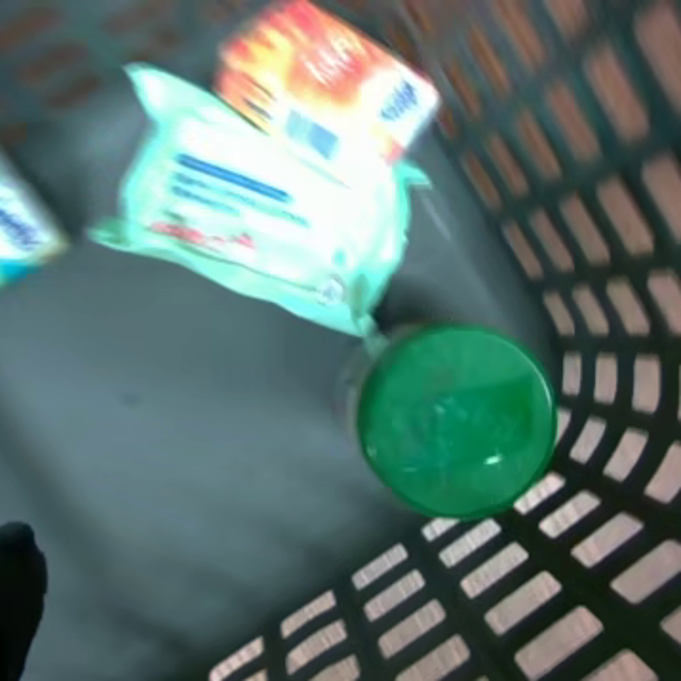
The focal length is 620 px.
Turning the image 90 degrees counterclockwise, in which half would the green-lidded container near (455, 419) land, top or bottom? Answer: Top.
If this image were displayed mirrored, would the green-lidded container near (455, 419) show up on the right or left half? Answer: Left.
